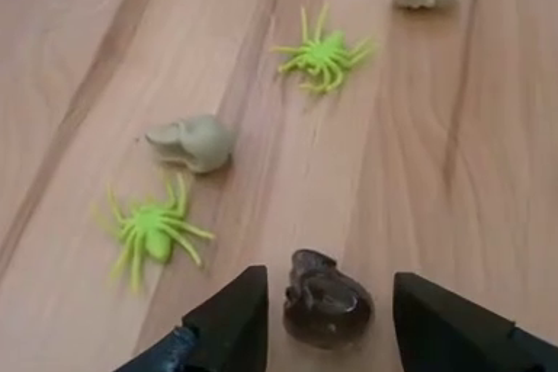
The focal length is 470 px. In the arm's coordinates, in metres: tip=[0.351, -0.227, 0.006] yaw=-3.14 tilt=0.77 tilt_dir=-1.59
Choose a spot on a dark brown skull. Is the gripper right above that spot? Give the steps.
Dark brown skull: pixel (327, 300)
Going straight down, the gripper lands at: (323, 291)
Gap right in the picture ≈ 0.001 m
Gap up in the picture ≈ -0.002 m
Picture right, in the arm's axes = (cos(yaw), sin(yaw)) = (cos(-3.14), sin(-3.14)) = (-1.000, -0.002)
Picture up, in the arm's axes = (-sin(yaw), cos(yaw)) = (0.002, -1.000)
Move = gap right · picture right + gap up · picture up = 0.001 · (-1.000, -0.002) + (-0.002) · (0.002, -1.000) = (-0.001, 0.002) m
Target = tip + move = (0.351, -0.227) + (-0.001, 0.002) = (0.350, -0.225) m
Distance to move = √((-0.001)² + 0.002²) = 0.002 m
Lined up (within 0.02 m)? 0.002 < 0.02, so yes
